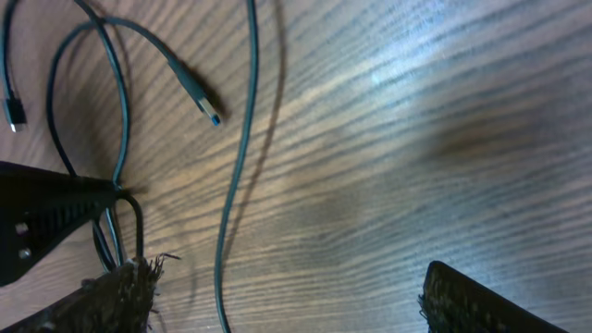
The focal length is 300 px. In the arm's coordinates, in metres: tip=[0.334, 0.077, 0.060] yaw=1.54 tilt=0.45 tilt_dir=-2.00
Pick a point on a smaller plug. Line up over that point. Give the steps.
Smaller plug: at (15, 103)
Spot straight below the gripper: (348, 201)
Offset right in the picture ≈ -0.309 m
Offset up in the picture ≈ 0.041 m
Picture right, in the arm's axes = (cos(yaw), sin(yaw)) = (cos(1.54), sin(1.54)) = (0.031, 1.000)
Picture up, in the arm's axes = (-sin(yaw), cos(yaw)) = (-1.000, 0.031)
Move = offset right · picture right + offset up · picture up = -0.309 · (0.031, 1.000) + 0.041 · (-1.000, 0.031) = (-0.051, -0.308) m
Target = tip + move = (0.334, 0.077) + (-0.051, -0.308) = (0.283, -0.231) m
Distance to move = √((-0.051)² + (-0.308)²) = 0.312 m
Already lined up (within 0.02 m)? 0.312 ≥ 0.02, so no
